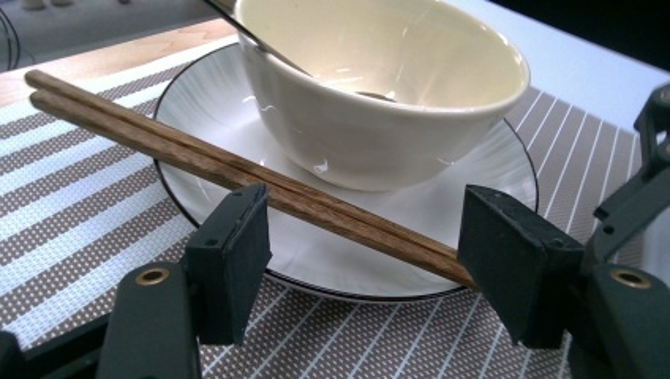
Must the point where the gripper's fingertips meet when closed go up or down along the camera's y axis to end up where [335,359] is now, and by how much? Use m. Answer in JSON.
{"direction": "down", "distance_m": 0.053}

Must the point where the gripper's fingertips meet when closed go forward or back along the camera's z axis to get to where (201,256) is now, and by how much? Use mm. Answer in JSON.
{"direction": "back", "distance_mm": 51}

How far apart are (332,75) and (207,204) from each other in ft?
0.341

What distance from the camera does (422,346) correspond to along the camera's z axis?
5.14 inches

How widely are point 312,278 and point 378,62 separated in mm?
133

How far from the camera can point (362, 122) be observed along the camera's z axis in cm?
10.8

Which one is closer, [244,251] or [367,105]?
[244,251]

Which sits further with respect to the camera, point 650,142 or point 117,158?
point 117,158

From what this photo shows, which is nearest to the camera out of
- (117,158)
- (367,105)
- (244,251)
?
(244,251)

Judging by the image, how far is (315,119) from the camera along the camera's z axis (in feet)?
0.377

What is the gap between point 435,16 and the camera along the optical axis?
0.179 metres

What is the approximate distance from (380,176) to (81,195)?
129mm

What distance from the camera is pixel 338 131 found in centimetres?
11.6

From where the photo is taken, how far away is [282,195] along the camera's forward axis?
0.108 metres

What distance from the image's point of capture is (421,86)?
19.3cm

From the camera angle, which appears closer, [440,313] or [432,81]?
[440,313]

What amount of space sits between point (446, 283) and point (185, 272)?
0.263 feet

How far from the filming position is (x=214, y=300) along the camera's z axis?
0.064 meters

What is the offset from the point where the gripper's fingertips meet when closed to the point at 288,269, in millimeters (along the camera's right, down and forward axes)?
(-26, 21, 8)

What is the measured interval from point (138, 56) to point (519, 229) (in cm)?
29.1

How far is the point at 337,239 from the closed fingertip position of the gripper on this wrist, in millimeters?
37

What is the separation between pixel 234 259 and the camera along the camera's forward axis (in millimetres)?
66

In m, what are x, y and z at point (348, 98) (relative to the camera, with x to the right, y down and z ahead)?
(0.004, -0.027, 0.101)

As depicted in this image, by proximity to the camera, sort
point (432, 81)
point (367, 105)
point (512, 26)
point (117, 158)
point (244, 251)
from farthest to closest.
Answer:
point (512, 26) → point (432, 81) → point (117, 158) → point (367, 105) → point (244, 251)

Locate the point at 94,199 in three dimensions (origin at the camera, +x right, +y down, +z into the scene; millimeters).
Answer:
(-104, 4, 147)

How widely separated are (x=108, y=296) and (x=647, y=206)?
188mm

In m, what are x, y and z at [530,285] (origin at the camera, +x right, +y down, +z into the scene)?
(0.036, 0.017, 0.062)
